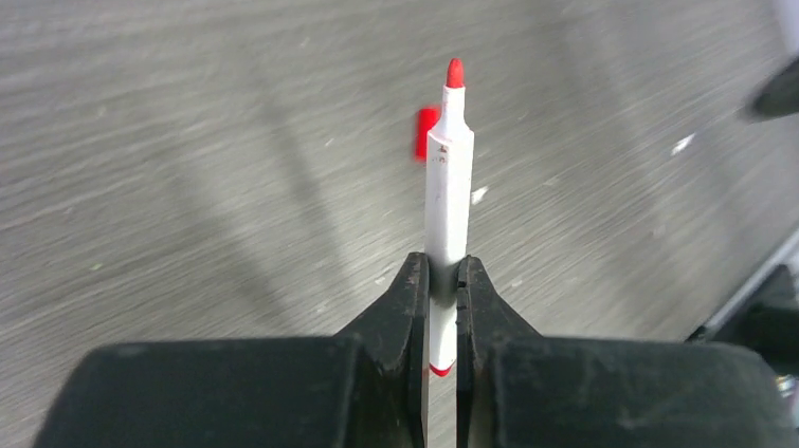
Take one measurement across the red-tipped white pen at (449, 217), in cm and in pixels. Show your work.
Physical size ≈ 1.2 cm
Edges: (426, 216), (468, 218)
Size in the image = √((468 - 426)² + (218 - 216)²) = 42 px
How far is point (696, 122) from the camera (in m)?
0.43
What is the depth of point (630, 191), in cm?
36.6
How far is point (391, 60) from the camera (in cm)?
26.2
